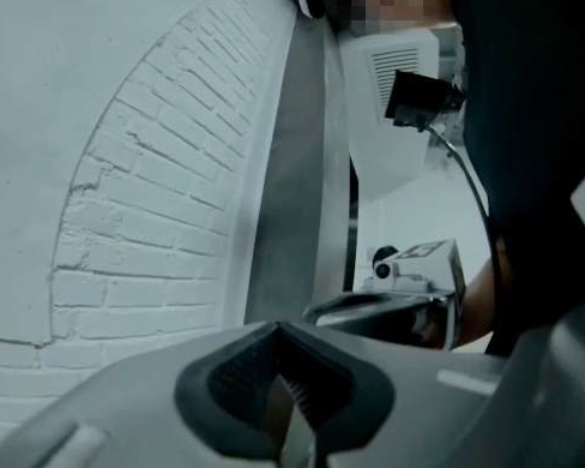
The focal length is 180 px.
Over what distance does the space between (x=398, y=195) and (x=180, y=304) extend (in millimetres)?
3538

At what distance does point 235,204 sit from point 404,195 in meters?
3.34

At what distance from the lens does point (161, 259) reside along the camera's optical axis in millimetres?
308

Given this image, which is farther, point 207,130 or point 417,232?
point 417,232

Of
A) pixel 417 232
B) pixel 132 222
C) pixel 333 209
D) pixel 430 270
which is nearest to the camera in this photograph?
pixel 430 270

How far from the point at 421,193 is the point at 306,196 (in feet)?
10.77

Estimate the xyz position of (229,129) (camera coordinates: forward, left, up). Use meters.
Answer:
(0.465, 0.177, 0.311)

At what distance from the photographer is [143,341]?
0.26m

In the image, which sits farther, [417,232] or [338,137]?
[417,232]

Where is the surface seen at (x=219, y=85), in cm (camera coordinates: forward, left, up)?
(41.8, 19.9, 44.2)

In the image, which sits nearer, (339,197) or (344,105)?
(339,197)

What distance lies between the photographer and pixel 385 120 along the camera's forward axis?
69.32 inches

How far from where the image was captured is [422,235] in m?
2.76

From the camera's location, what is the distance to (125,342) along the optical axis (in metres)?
0.23

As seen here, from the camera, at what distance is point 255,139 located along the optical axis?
56.4 centimetres

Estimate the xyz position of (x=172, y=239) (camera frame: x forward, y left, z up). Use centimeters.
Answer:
(33.0, 25.3, -1.1)

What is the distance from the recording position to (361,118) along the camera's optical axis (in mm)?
1789

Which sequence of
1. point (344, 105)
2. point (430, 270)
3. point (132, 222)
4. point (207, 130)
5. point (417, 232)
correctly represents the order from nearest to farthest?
point (430, 270)
point (132, 222)
point (207, 130)
point (344, 105)
point (417, 232)

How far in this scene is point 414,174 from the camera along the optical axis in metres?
2.75

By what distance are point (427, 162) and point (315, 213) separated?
11.770 feet

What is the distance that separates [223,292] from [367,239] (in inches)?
121.14

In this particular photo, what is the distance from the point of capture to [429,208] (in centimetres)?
277.0

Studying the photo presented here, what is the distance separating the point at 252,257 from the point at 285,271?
121 millimetres
